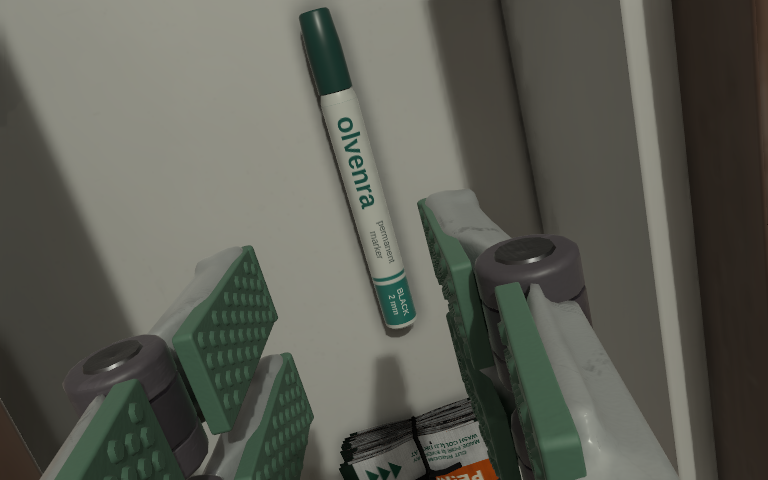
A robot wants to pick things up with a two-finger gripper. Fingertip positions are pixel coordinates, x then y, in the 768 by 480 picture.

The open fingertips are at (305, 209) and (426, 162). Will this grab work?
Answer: Yes

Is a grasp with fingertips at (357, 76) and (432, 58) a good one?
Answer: No

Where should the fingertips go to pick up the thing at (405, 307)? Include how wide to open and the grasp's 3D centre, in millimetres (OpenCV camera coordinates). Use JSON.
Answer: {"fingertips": [[322, 188], [401, 167]], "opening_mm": 39, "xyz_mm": [-10, -29, 271]}

